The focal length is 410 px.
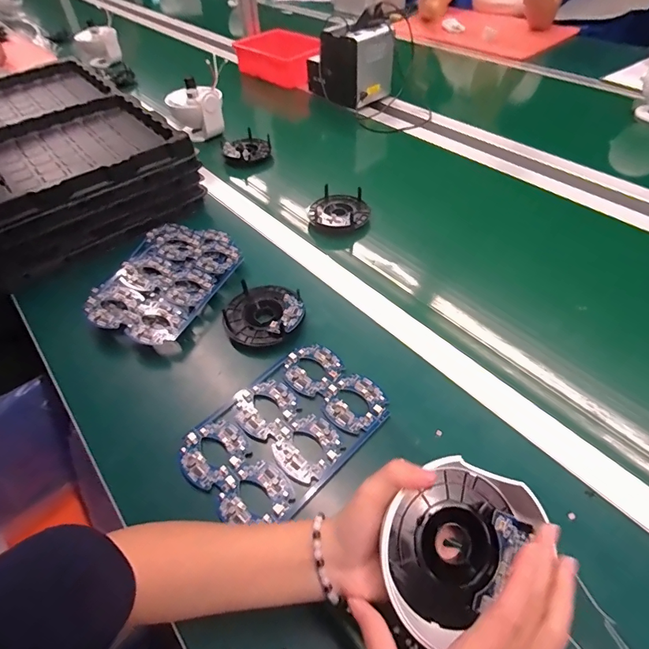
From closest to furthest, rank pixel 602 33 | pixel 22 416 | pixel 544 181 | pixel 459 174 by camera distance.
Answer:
1. pixel 22 416
2. pixel 544 181
3. pixel 459 174
4. pixel 602 33

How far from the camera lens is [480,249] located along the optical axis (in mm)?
1072

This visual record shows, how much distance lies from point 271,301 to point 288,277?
6.3 cm

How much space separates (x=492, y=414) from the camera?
1.440 ft

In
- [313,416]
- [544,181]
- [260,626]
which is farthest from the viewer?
[544,181]

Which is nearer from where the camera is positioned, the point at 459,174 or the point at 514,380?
the point at 514,380

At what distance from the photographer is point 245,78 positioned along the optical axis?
121.2 cm

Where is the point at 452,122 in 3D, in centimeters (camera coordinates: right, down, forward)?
(29.3, -46.0, 93.4)

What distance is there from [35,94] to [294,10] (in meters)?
1.44

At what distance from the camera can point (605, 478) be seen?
38.0 cm

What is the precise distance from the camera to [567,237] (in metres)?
0.93

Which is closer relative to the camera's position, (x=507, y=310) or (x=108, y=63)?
(x=507, y=310)

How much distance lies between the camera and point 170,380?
1.594 feet

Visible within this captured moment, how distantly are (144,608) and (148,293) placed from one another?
368mm

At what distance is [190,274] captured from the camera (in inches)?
22.19

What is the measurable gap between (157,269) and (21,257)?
0.19 meters

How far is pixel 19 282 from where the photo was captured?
591mm

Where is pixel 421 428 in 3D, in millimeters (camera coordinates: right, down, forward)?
(101, 108, 426)

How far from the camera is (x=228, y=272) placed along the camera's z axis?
575mm

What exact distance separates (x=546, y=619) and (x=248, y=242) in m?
0.55

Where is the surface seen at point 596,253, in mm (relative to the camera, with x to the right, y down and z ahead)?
(599, -156, 901)

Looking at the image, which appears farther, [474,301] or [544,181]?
[474,301]

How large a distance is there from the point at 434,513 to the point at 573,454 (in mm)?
197
